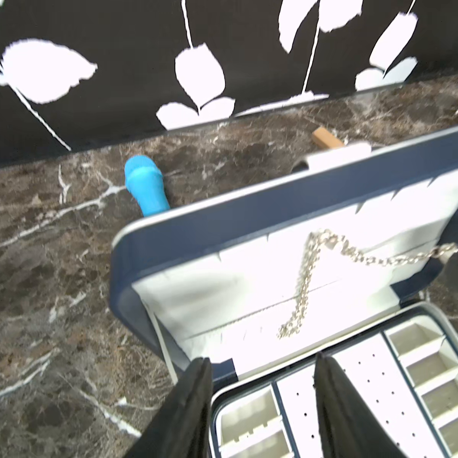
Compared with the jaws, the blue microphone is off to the left.
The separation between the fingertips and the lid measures 70 mm.
